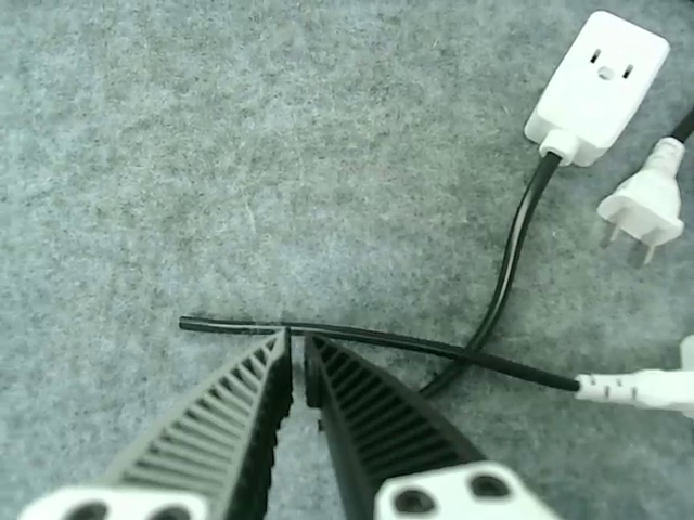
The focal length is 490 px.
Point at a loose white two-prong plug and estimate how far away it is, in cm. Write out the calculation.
Position in the image: (645, 207)
Opposite edges: (630, 177), (684, 227)
Apparent span = √((684 - 630)² + (227 - 177)²) = 74 px
Actual span ≈ 2.3 cm
Distance from the camera = focal length · actual span / apparent span = 490 · 2.3 / 74 = 15.2 cm
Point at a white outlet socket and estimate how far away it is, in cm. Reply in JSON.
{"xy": [596, 70], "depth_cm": 16.8}
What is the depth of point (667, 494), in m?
0.148
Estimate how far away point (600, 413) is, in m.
0.155
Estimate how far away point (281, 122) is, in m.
0.188
